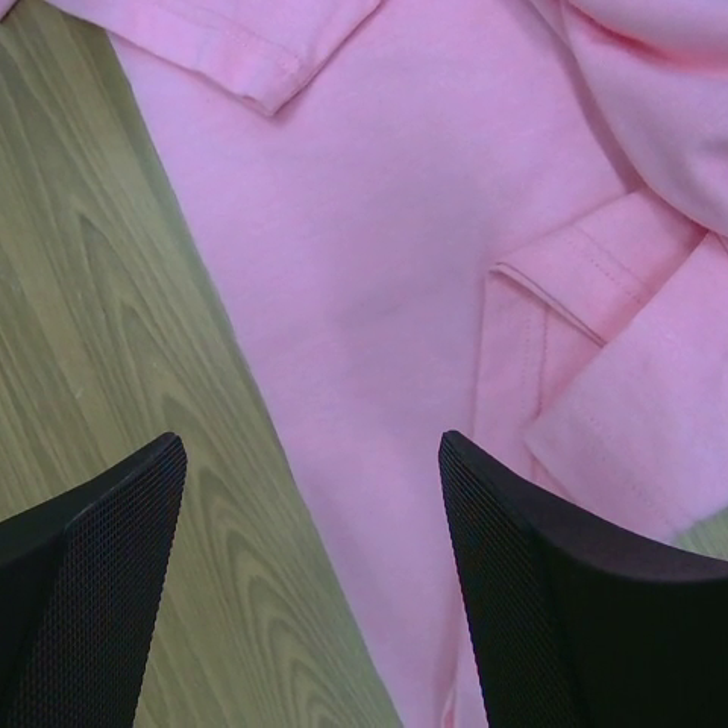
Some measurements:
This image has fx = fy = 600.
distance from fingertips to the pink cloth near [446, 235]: 11.3 centimeters
